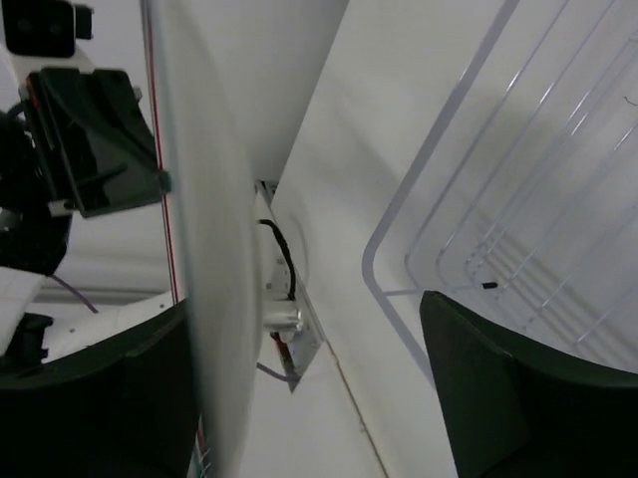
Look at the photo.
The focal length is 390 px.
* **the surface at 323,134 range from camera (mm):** 621
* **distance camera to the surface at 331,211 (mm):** 574
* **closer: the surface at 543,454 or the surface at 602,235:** surface at 543,454
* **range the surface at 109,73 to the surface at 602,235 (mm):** 362
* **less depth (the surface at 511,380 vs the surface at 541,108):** surface at 511,380
